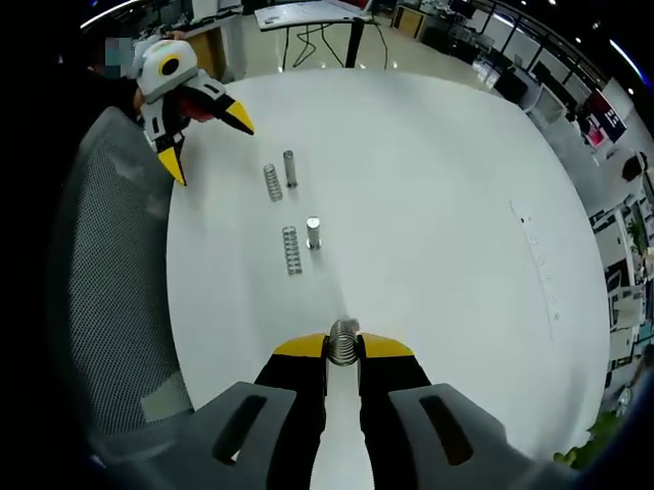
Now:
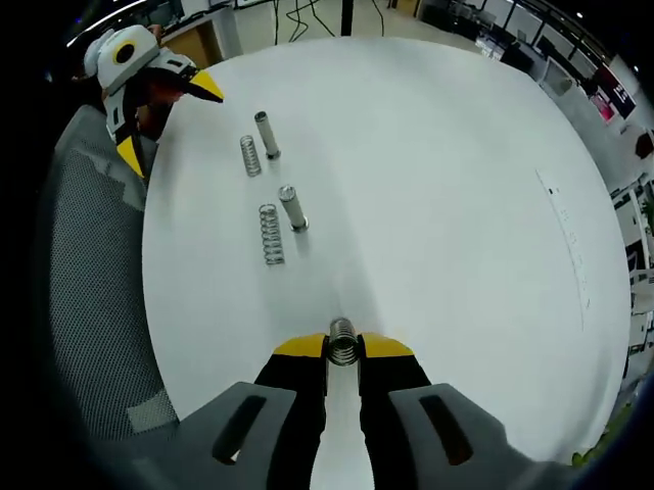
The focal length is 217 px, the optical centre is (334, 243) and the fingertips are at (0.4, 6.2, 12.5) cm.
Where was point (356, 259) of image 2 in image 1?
[360, 273]
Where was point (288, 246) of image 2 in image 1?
[305, 260]
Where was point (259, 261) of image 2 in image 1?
[280, 272]
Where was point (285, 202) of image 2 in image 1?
[311, 229]
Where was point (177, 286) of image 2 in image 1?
[204, 288]
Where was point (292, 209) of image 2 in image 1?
[313, 234]
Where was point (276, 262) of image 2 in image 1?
[296, 273]
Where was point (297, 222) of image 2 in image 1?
[314, 242]
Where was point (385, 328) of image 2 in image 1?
[384, 331]
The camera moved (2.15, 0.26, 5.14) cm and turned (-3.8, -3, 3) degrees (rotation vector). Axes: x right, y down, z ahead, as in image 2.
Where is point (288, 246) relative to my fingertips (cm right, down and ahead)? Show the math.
Match in image 1: (305, 260)
Lens distortion: small
With the camera's turn undone = (305, 260) rotated by (3.8, 3, -3) degrees = (317, 247)
Disparity in x = 317 - 288 = 29 px
Pixels from centre = 317 - 334 = -17 px
Depth = (focal length * move right - pixels from centre * move ahead) / disparity = (217 * 2.15 - (-17) * 5.14) / 29 = (466.55 - (-87.38)) / 29 = 553.93 / 29 = 19.1 cm
Right of the camera = (x - centre x) * depth / focal length = (288 - 334) * 19.1 / 217 = -4.0 cm
Down from the camera = (y - centre y) * depth / focal length = (246 - 243) * 19.1 / 217 = 0.3 cm
From the fingertips = (right, down, depth) - fingertips = (-4.0, 0.3, 19.1) - (0.4, 6.2, 12.5) = (-4.4, -5.9, 6.6) cm
Would the fingertips close on that exact spot? no
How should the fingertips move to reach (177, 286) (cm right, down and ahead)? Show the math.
Match in image 1: (204, 288)
Lens distortion: too large to triangulate
Estimated depth: about 17.0 cm
Right of the camera: about -15.5 cm
Down from the camera: about 4.3 cm
From the fingertips = (right, down, depth) - fingertips = (-15.5, 4.3, 17.0) - (0.4, 6.2, 12.5) = (-15.9, -1.9, 4.5) cm
Would the fingertips close on that exact spot? no
